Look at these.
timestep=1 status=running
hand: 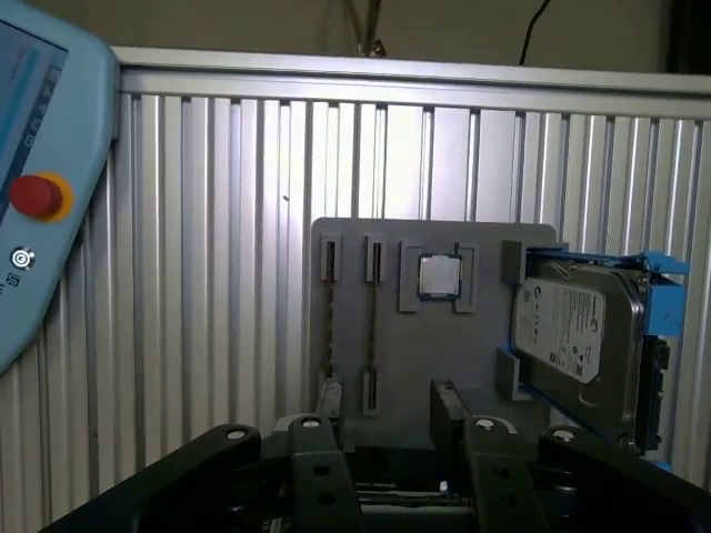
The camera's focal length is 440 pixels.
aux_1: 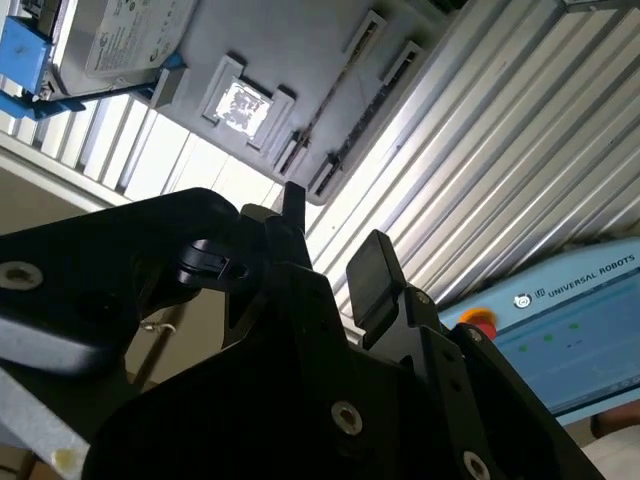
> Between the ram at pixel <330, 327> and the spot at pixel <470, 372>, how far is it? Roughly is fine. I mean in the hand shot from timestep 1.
I get 5 inches.
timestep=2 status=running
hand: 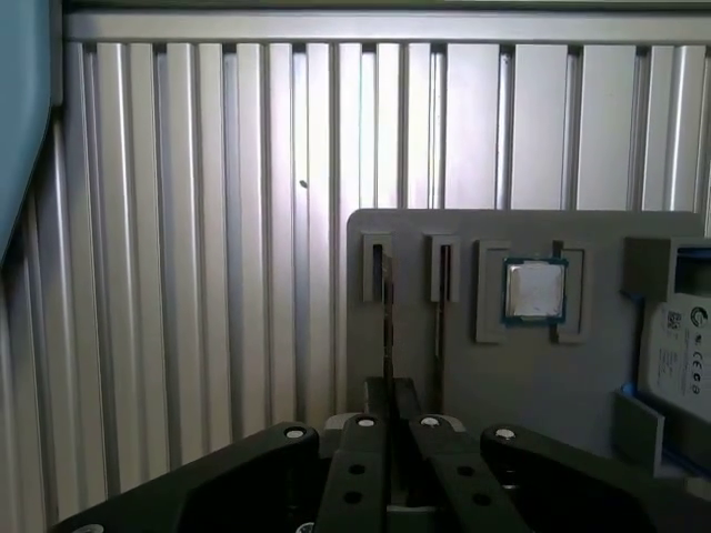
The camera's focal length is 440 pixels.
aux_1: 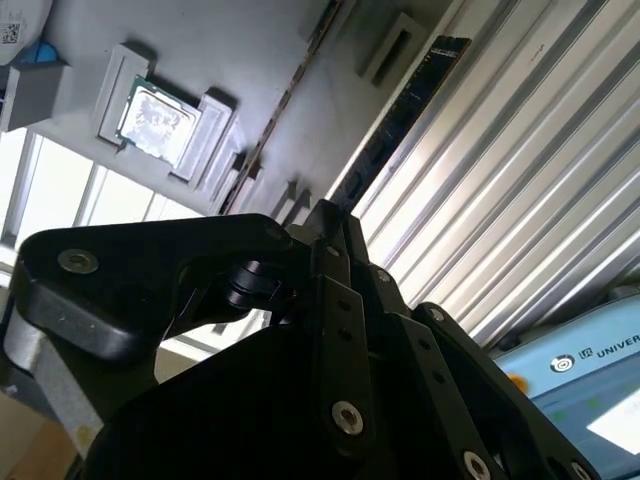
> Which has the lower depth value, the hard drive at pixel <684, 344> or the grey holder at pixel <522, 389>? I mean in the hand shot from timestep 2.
The hard drive is closer.
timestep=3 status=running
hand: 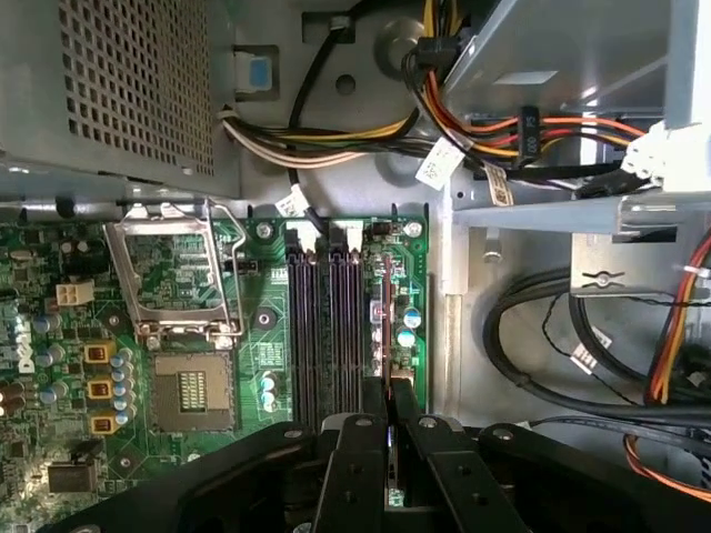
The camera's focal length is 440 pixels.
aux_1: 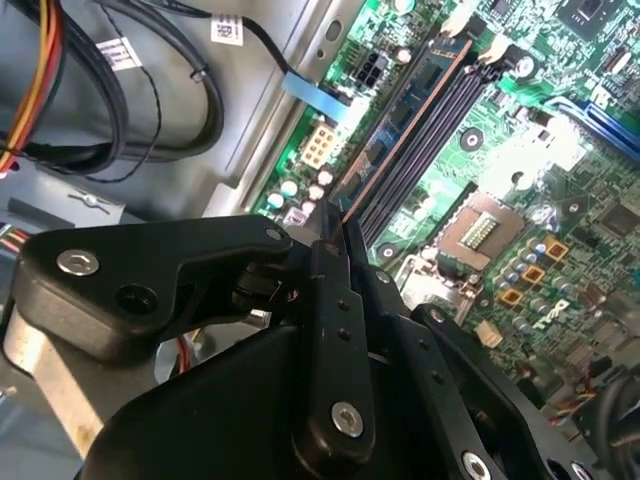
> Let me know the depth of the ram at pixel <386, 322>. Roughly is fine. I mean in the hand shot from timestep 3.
8 inches from the camera.
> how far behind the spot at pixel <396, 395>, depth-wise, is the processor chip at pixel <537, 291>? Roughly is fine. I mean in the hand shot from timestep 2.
4 inches more distance.
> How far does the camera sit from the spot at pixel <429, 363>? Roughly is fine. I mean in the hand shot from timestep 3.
It's 9 inches away.
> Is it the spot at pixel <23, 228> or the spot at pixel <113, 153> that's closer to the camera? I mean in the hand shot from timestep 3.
That's the spot at pixel <113, 153>.
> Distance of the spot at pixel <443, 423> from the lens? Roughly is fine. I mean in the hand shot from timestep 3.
Roughly 5 inches.
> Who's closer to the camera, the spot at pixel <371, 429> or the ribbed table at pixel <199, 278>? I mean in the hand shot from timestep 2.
The spot at pixel <371, 429> is the nearer one.
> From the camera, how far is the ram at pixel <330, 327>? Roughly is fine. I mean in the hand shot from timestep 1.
The camera is 14 inches from the ram at pixel <330, 327>.
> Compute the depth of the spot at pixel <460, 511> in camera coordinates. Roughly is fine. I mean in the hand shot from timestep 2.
Roughly 3 inches from the viewpoint.
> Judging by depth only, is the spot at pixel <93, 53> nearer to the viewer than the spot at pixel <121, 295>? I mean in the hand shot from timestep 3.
Yes.
